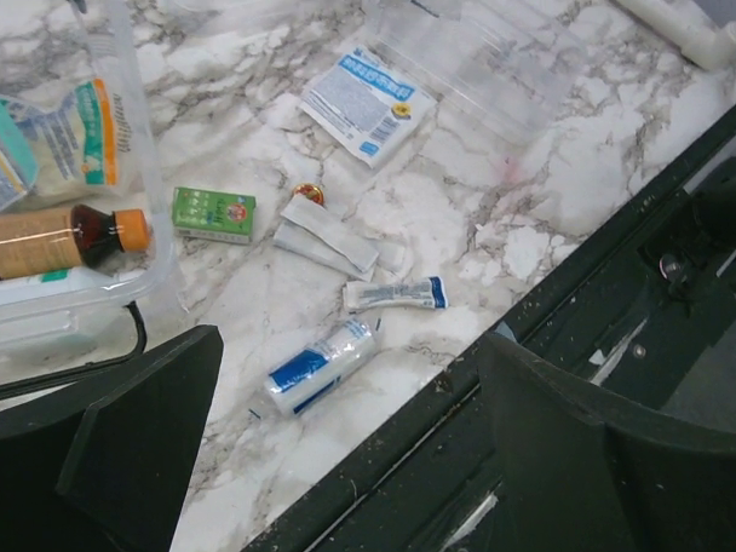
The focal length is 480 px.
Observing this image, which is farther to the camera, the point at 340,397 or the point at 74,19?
the point at 74,19

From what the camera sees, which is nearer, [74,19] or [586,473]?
[586,473]

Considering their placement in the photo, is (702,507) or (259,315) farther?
(259,315)

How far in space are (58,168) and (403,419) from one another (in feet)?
1.012

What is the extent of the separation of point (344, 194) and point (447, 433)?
21.4 cm

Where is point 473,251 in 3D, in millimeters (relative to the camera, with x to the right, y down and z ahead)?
(94, -22, 422)

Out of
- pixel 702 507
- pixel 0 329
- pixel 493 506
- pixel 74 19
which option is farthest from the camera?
pixel 74 19

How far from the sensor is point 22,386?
0.810 feet

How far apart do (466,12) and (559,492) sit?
0.541m

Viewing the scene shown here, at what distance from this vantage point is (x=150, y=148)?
0.829 feet

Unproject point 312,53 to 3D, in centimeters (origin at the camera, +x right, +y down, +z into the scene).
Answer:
(-5.2, -20.9, 44.8)

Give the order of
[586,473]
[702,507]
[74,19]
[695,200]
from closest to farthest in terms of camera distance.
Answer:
[702,507] → [586,473] → [74,19] → [695,200]

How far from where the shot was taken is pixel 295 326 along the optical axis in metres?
0.363

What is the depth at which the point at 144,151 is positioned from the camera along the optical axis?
25.0cm

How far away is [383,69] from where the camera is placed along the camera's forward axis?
17.03 inches

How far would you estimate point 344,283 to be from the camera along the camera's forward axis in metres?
0.382

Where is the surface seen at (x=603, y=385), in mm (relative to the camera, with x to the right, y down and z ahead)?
(204, 95, 408)

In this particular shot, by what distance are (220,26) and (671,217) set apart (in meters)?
0.481

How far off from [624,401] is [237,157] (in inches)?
14.34

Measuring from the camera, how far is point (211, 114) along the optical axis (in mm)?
402

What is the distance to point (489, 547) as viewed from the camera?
342 mm

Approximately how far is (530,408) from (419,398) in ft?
0.905

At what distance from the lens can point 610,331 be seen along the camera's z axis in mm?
429
